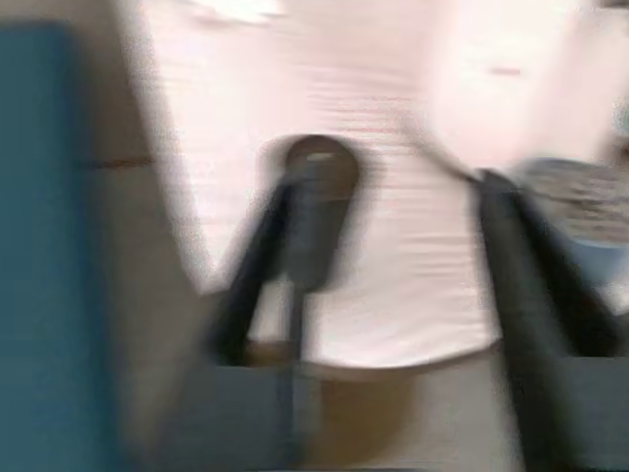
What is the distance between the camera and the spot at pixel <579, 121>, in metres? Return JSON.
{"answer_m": 0.581}

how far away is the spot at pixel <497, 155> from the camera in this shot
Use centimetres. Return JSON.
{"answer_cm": 63.5}

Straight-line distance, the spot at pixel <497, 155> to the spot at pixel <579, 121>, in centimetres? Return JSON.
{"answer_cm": 8.7}

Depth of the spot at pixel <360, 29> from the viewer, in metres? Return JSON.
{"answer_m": 0.909}

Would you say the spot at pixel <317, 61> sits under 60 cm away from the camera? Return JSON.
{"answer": false}

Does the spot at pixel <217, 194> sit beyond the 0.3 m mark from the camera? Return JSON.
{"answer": true}

